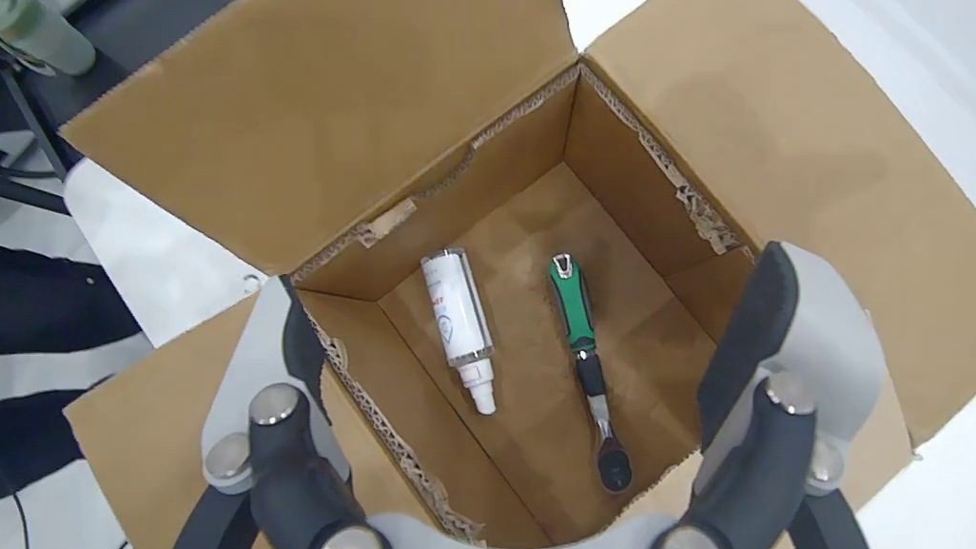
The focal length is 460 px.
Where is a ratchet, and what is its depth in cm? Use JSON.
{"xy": [588, 364], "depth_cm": 37.8}
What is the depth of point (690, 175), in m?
0.281
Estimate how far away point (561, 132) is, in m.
0.376
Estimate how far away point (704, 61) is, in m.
0.288
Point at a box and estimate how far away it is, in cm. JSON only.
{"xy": [404, 40], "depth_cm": 22.5}
